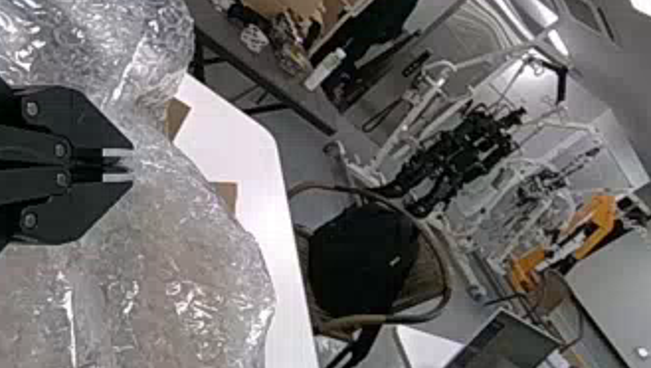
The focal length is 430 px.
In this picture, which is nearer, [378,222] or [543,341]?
[543,341]

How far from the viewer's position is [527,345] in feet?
3.587

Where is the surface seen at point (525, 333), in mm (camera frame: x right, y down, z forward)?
(471, 353, 1056)

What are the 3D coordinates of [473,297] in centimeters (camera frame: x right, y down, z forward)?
(142.0, 109.2, 425.9)

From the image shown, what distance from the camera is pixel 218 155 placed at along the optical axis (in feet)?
2.339

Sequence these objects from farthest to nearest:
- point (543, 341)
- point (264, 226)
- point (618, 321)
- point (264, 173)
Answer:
point (618, 321) → point (543, 341) → point (264, 173) → point (264, 226)

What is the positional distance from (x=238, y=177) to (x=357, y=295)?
76.2 cm

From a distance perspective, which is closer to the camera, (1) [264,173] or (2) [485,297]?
(1) [264,173]

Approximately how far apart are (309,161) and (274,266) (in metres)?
2.735

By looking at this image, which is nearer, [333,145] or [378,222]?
[378,222]

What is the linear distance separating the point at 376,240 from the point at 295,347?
0.822m

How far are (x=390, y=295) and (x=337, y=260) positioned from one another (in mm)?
198

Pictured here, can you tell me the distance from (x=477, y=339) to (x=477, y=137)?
2.241 m

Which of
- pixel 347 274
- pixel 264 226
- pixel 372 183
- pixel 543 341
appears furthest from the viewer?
pixel 372 183

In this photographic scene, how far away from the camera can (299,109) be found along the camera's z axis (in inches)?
58.11

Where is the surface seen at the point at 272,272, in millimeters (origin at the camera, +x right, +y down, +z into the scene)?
(-78, 127, 626)

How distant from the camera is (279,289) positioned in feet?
2.010

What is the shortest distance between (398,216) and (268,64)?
2.256 ft

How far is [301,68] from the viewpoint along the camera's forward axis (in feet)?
5.391

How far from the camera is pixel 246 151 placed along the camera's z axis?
0.795 meters

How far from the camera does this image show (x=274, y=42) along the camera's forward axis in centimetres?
162.3

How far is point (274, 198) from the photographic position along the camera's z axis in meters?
0.762

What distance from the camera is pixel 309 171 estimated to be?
3238 mm
